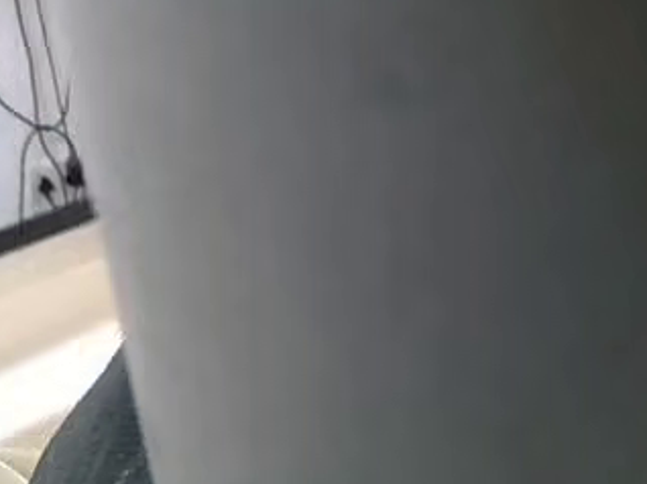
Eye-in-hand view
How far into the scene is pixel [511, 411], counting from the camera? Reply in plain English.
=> About 5.2 centimetres.
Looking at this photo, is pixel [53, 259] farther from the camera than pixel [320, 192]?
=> Yes
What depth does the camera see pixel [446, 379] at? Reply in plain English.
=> 5.1 centimetres.
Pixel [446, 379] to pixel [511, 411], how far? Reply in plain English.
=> The distance is about 0.5 centimetres.
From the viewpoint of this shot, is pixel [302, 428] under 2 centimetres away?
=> No
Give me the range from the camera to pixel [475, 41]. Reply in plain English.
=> About 4.3 centimetres.
